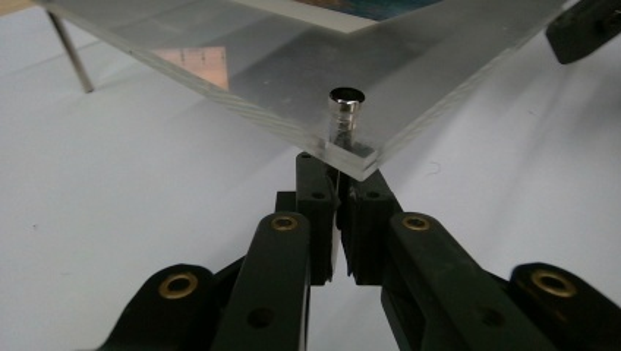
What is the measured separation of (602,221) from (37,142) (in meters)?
0.33

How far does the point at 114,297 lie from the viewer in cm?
14.1

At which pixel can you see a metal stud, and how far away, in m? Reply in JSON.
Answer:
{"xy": [346, 110], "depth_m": 0.086}

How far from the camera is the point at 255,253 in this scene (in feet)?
0.21

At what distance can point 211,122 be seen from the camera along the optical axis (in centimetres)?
20.6

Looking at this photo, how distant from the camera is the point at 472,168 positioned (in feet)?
0.63

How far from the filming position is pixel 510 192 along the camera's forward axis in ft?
0.60

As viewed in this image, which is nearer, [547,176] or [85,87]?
[547,176]

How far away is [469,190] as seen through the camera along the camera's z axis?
0.600 ft

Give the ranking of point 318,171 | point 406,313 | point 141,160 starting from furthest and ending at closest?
point 141,160 → point 318,171 → point 406,313

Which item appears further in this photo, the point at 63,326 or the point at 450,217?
the point at 450,217

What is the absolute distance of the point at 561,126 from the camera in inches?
8.58

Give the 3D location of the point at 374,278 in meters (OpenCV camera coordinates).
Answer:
(0.017, 0.027, 0.084)

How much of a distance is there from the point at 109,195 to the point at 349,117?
0.15 m

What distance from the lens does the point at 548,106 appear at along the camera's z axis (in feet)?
0.76

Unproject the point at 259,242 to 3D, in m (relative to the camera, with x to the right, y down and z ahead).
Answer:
(-0.011, 0.014, 0.068)

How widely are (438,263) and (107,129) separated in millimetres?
211

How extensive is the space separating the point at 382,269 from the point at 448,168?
129 millimetres
